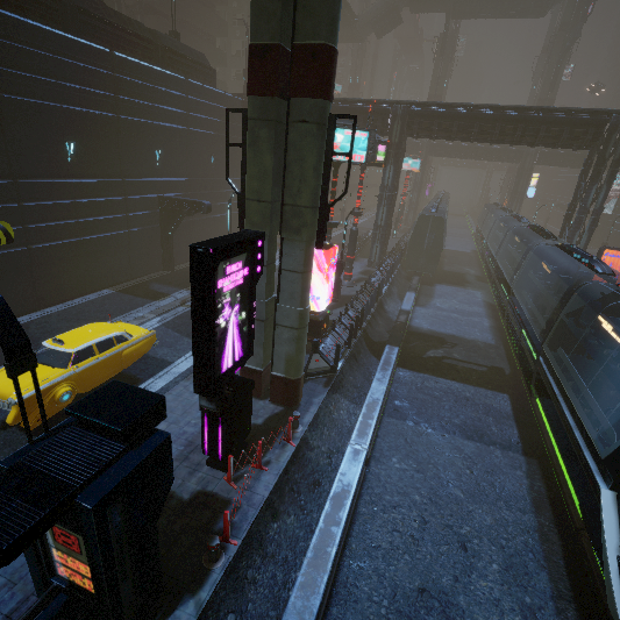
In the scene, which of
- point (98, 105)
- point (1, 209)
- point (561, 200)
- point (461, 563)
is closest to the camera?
point (461, 563)

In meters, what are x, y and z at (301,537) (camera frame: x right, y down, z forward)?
(-0.22, 5.76, 9.17)

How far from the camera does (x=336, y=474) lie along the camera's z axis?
10.5 meters

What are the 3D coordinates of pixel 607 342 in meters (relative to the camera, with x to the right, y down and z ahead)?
(8.61, 0.97, 10.95)

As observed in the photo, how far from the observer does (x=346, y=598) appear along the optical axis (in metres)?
8.06

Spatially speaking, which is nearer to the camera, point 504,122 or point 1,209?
point 1,209

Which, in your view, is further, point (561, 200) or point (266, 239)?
point (561, 200)

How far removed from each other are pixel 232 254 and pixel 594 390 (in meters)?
11.3

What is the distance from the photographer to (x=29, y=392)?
30.9 feet

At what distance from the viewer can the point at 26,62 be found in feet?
50.2

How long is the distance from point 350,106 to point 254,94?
20980mm

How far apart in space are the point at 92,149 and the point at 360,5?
70800mm

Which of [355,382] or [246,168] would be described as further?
[355,382]

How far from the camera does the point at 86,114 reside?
18.2m

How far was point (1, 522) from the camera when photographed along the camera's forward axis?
420cm

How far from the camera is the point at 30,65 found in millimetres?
15482

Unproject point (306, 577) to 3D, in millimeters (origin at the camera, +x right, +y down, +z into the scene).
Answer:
(-83, 5698, 7699)

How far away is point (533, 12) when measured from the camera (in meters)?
50.3

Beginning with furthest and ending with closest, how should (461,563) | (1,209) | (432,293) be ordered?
(432,293) → (1,209) → (461,563)

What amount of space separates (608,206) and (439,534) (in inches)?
2501

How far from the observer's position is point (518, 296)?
20.0 m

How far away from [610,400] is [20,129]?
24.6 metres

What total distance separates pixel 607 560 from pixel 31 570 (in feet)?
34.4
